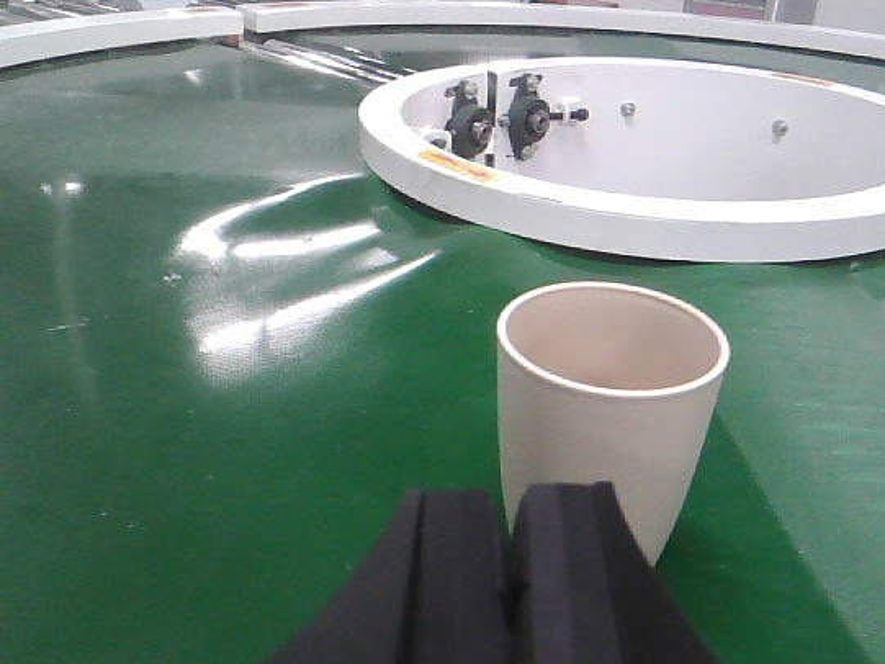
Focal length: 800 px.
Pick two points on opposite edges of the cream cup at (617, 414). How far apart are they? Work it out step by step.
True size ≈ 7.4 cm
Endpoints: (498, 377), (704, 442)
Size in the image = √((704 - 498)² + (442 - 377)²) = 216 px
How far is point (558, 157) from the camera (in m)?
1.075
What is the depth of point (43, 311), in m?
0.471
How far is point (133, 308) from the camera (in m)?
0.481
